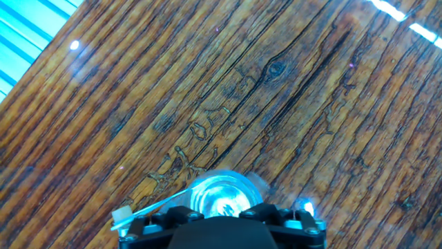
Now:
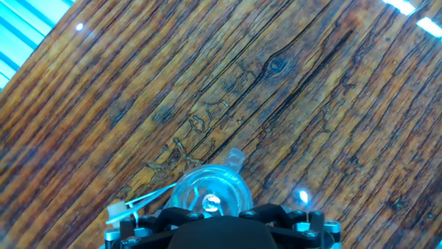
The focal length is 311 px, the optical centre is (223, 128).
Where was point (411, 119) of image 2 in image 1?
[413, 117]
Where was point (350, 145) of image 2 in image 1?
[354, 146]
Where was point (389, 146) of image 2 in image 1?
[394, 145]
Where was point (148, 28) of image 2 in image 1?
[145, 37]
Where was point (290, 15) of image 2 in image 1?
[286, 19]
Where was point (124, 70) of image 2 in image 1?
[123, 81]
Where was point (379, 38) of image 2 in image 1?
[376, 38]
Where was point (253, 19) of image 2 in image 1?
[250, 25]
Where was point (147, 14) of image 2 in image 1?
[144, 25]
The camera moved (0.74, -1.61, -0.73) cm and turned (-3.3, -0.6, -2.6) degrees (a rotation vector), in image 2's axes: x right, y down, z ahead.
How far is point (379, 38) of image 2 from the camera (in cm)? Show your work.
Match in image 1: (376, 38)
Lens distortion: small
Without the rotation = (376, 38) rotated by (3.3, 0.6, 2.6) degrees = (387, 25)
Shift in y = 25 - 38 = -13 px
Pixels from centre = 25 - 128 = -103 px
Depth = (focal length · move down - pixels from centre · move ahead) / shift = (311 · (-1.61) - (-103) · (-0.73)) / (-13) = (-500.71 - 75.19) / (-13) = -575.9 / (-13) = 44.3 cm
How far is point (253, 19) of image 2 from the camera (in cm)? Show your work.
Match in image 1: (250, 25)
Lens distortion: small
Without the rotation = (250, 25) rotated by (3.3, 0.6, 2.6) degrees = (259, 6)
Shift in y = 6 - 19 = -13 px
Pixels from centre = 6 - 128 = -122 px
Depth = (focal length · move down - pixels from centre · move ahead) / shift = (311 · (-1.61) - (-122) · (-0.73)) / (-13) = (-500.71 - 89.06) / (-13) = -589.77 / (-13) = 45.4 cm
